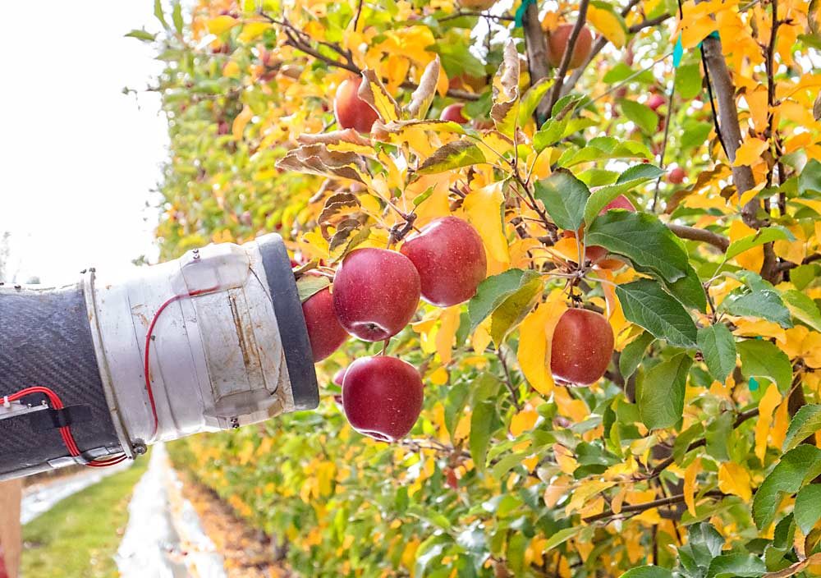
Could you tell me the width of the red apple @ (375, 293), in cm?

7.4 cm

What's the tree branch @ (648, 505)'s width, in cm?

0.8 cm

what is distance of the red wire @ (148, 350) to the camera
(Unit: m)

0.843 m

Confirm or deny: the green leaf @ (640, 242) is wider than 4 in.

no

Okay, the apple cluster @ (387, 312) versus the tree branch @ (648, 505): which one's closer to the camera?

the apple cluster

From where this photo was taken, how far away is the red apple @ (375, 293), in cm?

86.7 cm

